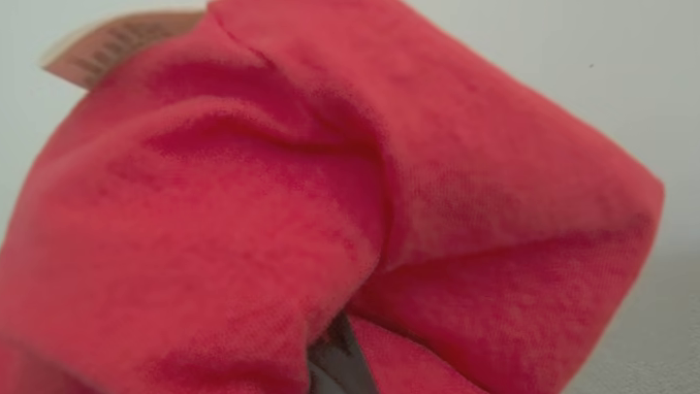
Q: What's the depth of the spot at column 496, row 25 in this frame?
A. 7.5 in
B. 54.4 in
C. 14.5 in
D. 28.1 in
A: D.
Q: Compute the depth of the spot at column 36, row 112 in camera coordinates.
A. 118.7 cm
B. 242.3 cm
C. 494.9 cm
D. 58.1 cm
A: D.
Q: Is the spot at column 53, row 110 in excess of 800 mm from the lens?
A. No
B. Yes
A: A.
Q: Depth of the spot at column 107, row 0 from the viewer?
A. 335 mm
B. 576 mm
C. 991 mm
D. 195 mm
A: B.
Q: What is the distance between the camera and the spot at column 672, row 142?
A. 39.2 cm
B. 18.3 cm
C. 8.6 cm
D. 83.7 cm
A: D.
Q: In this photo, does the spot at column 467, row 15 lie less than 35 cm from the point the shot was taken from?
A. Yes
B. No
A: B.
